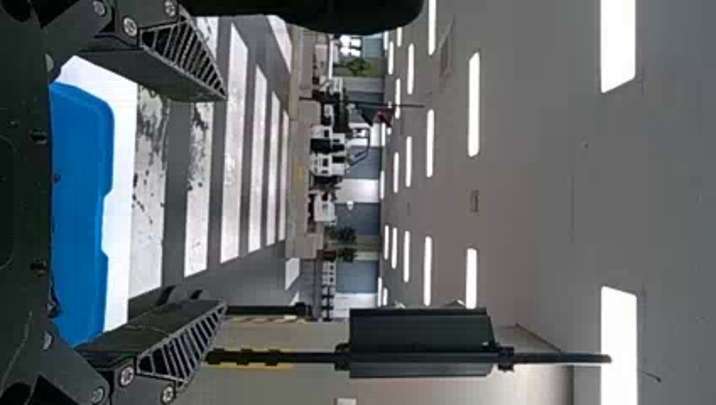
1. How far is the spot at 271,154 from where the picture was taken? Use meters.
roughly 5.351 m
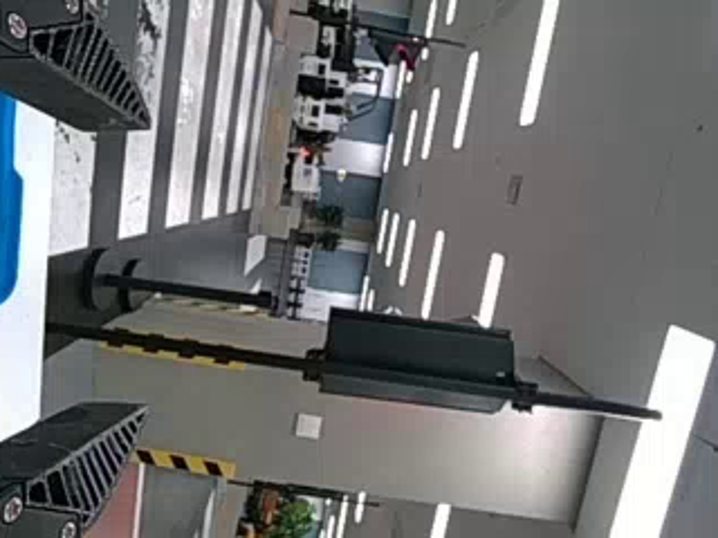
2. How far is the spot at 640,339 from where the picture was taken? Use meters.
roughly 2.439 m
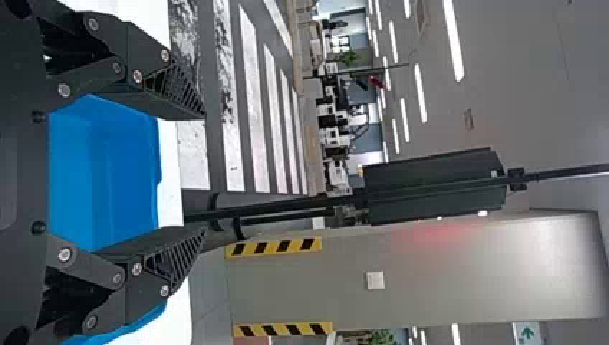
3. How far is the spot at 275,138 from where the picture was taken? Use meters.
roughly 4.621 m
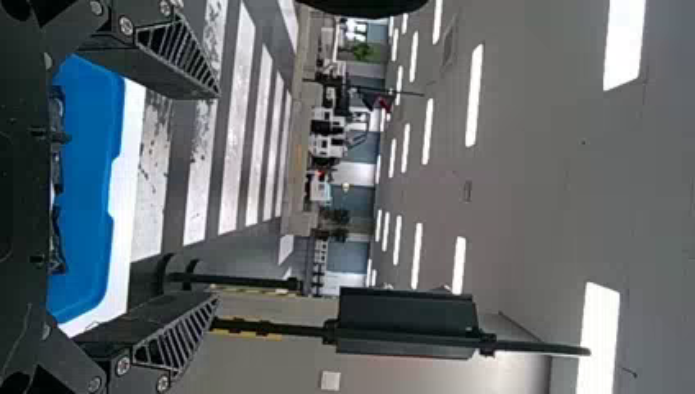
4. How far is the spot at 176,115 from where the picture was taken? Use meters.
roughly 2.301 m
